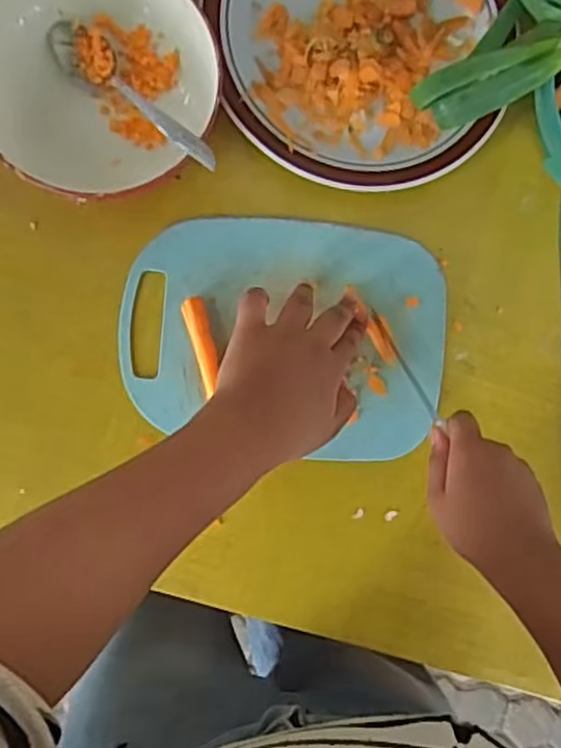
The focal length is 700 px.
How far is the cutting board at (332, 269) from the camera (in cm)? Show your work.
Endpoints: (116, 338), (445, 338)
Real size ≈ 25.9 cm
Apparent size = 445 - 116 = 329 px
Distance = focal length * real size / apparent size = 700 * 25.9 / 329 = 55.1 cm
